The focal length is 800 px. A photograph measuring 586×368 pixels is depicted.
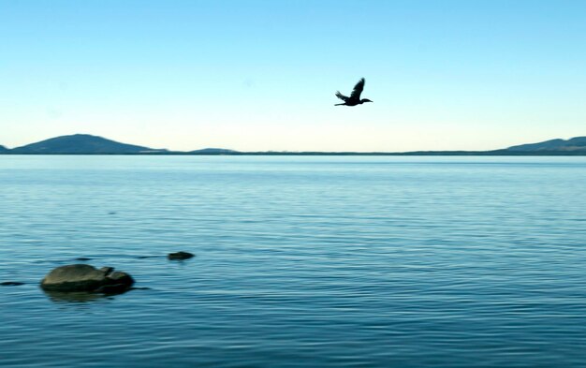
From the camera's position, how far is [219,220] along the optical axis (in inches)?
2763

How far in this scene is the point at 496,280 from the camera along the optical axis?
120 feet

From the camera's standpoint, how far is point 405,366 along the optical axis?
22438mm

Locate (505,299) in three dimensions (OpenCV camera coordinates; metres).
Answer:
(8.42, 4.57, 31.94)

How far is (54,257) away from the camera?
1800 inches

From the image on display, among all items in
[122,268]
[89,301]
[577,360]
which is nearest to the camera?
[577,360]

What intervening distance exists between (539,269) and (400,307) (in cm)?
1305

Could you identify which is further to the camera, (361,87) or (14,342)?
(361,87)

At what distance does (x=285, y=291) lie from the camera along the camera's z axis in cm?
3391

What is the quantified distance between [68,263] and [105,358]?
834 inches

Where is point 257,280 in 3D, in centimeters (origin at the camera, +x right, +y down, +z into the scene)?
(-161, 443, 3691)

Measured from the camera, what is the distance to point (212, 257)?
45.2 m

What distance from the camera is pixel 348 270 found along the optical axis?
39.9 m

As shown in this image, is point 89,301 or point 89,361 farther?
point 89,301

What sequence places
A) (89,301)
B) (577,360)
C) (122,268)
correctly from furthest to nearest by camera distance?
(122,268), (89,301), (577,360)

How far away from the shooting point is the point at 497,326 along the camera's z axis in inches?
1066

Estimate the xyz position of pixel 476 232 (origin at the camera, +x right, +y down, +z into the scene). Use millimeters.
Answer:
(13396, 3563, 58844)

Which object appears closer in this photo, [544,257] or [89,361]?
[89,361]

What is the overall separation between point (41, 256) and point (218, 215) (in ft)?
98.7

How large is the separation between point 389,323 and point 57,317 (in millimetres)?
11902

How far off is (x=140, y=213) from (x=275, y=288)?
46089 mm

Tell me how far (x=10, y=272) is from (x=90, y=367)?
19325 millimetres

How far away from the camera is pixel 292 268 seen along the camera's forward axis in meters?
40.9
